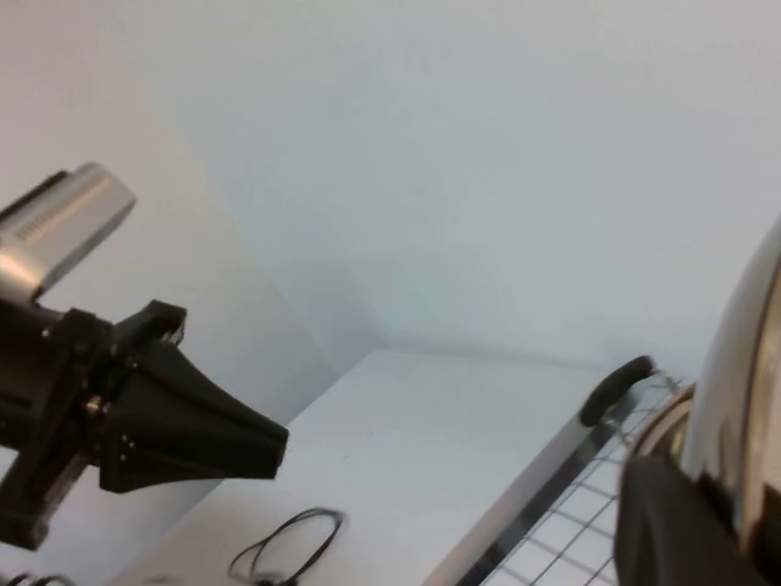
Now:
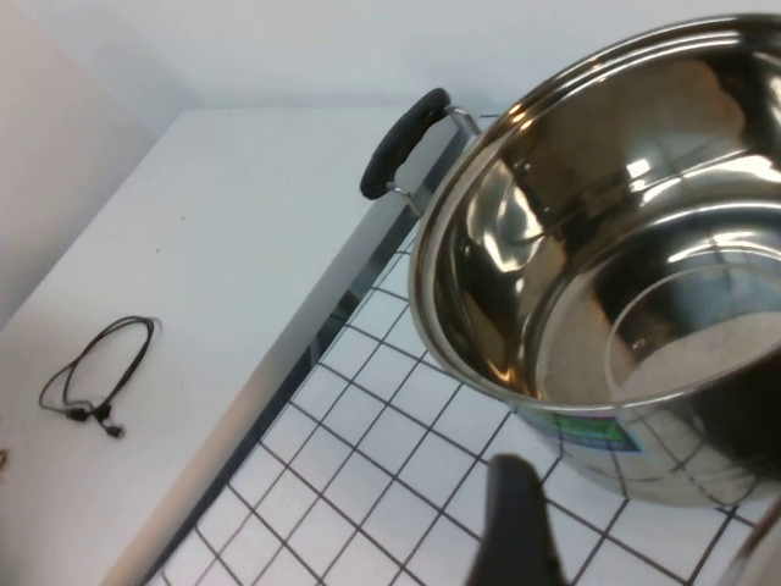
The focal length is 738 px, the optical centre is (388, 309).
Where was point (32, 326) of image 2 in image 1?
[225, 506]
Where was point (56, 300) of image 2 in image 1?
[249, 487]
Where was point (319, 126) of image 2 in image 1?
[502, 374]
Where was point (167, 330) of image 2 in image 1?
[353, 525]
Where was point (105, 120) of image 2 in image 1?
[305, 346]
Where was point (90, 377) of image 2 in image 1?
[279, 555]
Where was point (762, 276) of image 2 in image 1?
out of view
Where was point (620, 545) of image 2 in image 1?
out of view
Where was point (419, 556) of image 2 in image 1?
out of view
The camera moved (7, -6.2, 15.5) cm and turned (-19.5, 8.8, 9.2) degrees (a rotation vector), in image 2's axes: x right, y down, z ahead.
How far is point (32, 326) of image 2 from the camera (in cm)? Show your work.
Match in image 1: (225, 506)
Lens distortion: small
Corrected for the turn = (225, 506) rotated by (19.5, -8.8, -9.2) degrees = (123, 286)
Parallax in x = 123 - 32 = 91 px
Pixels from centre = 123 - 388 = -265 px
Depth = (focal length * move right - pixels from centre * move ahead) / parallax = (738 * 7 - (-265) * 15.5) / 91 = (5166 - (-4107.5)) / 91 = 9273.5 / 91 = 101.9 cm
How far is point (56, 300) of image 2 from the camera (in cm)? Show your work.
Match in image 1: (249, 487)
Lens distortion: small
Corrected for the turn = (249, 487) rotated by (19.5, -8.8, -9.2) degrees = (143, 264)
Parallax in x = 143 - 56 = 87 px
Pixels from centre = 143 - 388 = -245 px
Depth = (focal length * move right - pixels from centre * move ahead) / parallax = (738 * 7 - (-245) * 15.5) / 87 = (5166 - (-3797.5)) / 87 = 8963.5 / 87 = 103.0 cm
